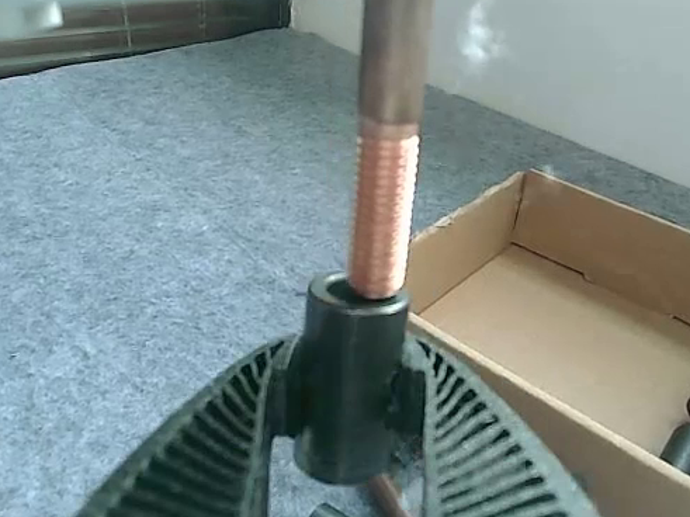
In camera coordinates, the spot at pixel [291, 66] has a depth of 65.7 cm.
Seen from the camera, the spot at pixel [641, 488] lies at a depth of 20.4 cm.
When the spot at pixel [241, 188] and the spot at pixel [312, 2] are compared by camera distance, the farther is the spot at pixel [312, 2].
